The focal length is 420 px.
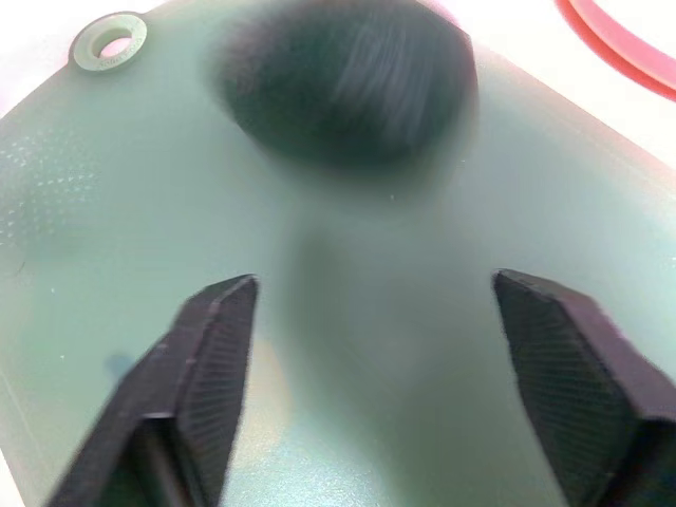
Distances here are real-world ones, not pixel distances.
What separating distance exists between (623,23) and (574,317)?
137 millimetres

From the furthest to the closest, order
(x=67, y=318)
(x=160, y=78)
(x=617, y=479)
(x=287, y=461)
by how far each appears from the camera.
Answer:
1. (x=160, y=78)
2. (x=67, y=318)
3. (x=287, y=461)
4. (x=617, y=479)

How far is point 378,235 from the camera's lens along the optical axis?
0.421 ft

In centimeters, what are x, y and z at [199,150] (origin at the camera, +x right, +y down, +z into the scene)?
(-4.9, -3.8, 15.3)

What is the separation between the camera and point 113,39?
7.21 inches

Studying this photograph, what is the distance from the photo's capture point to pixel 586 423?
65mm

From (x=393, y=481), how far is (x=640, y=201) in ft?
0.369

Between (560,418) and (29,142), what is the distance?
0.203 meters

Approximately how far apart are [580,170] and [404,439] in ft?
0.334

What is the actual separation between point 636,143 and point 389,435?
0.125m

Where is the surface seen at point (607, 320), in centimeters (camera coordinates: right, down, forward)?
(4.6, 1.1, 7.0)

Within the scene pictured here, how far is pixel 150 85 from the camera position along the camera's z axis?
16.9 cm

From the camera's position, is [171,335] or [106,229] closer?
[171,335]

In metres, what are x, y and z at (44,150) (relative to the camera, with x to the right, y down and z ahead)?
(-0.115, -0.041, 0.165)

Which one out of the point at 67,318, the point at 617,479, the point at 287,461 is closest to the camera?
the point at 617,479

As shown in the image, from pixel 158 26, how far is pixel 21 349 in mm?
142

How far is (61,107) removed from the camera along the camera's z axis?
6.78 inches

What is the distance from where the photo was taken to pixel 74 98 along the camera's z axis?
173mm

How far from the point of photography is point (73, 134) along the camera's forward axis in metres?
0.166

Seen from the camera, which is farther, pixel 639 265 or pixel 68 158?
pixel 68 158

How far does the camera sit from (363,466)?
108mm

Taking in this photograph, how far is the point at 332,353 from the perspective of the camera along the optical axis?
0.117 meters

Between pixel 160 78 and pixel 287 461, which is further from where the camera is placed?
pixel 160 78
